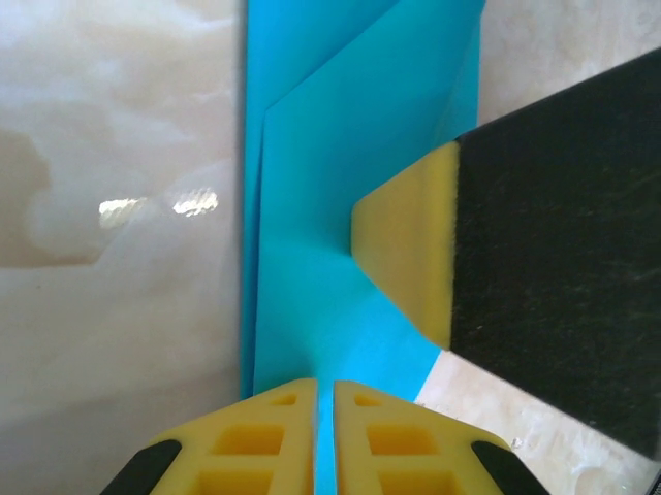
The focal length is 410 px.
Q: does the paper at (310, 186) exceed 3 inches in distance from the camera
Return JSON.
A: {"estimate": true}
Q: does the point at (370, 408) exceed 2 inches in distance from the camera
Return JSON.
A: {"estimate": true}
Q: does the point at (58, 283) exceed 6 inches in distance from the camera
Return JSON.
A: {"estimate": false}
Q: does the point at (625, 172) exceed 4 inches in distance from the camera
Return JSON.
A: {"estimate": false}
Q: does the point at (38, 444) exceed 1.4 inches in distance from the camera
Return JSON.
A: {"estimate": true}
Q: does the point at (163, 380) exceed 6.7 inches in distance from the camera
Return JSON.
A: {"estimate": false}
